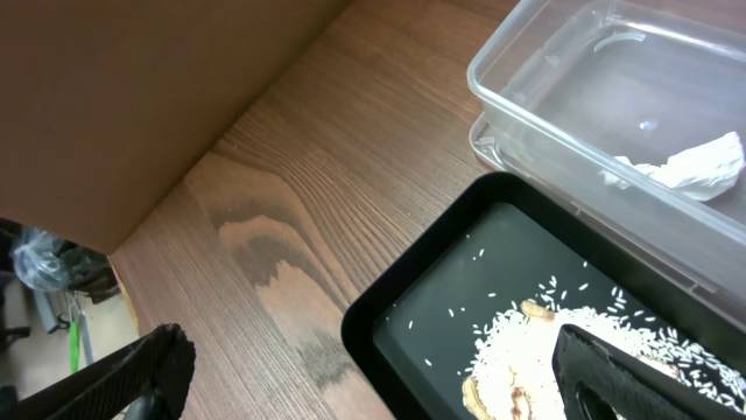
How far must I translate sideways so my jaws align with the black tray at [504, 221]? right by 11.0 cm
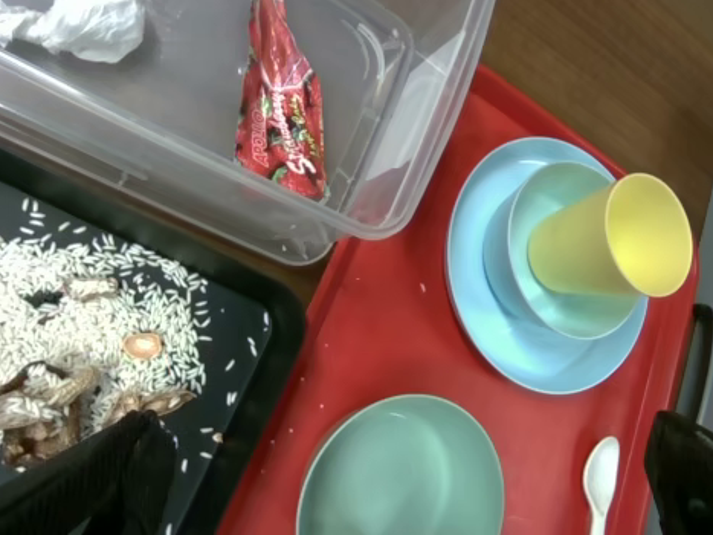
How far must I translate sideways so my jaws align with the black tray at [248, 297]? left by 9.3 cm
